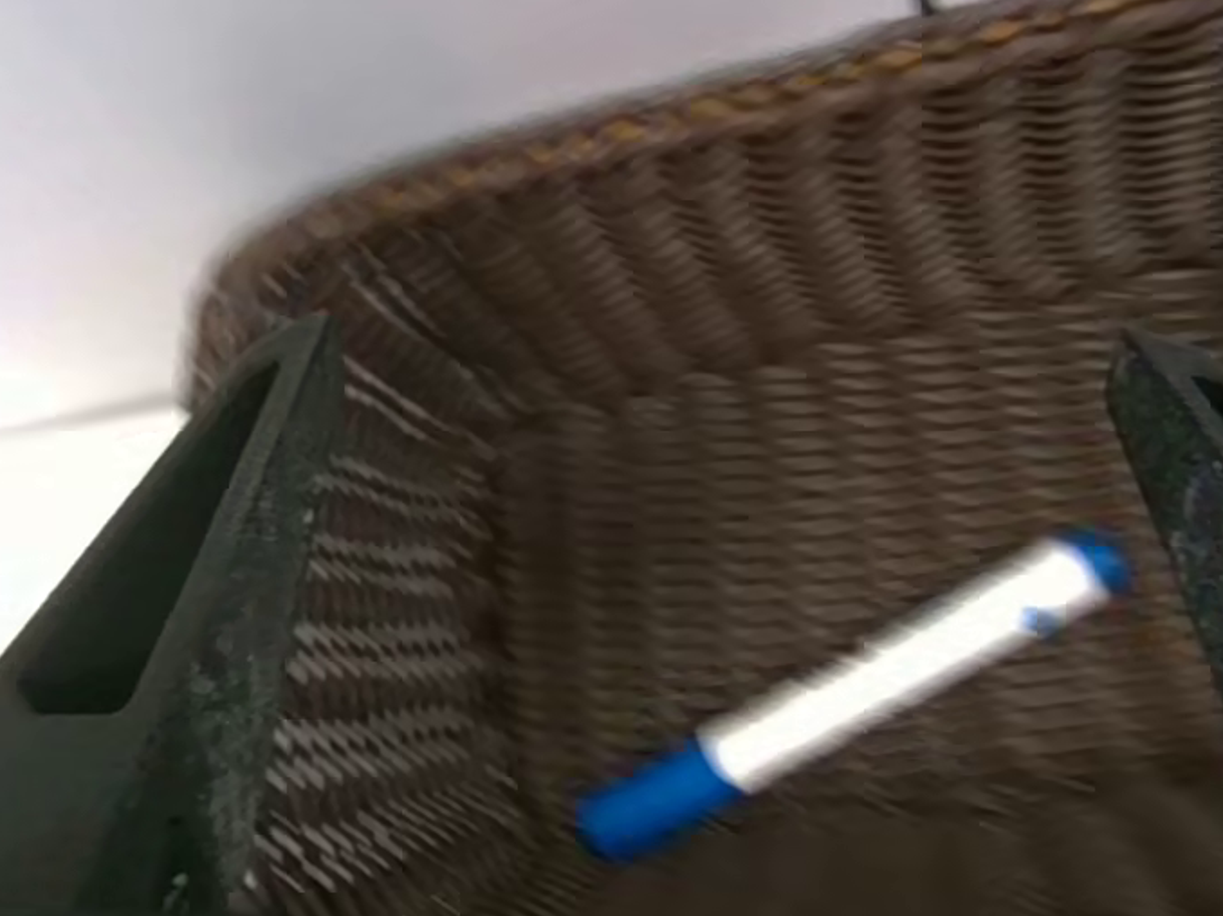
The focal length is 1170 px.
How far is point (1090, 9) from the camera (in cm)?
24.1
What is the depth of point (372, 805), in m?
0.28
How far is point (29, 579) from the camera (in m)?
0.42
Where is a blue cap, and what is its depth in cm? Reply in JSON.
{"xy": [661, 803], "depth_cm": 30.9}
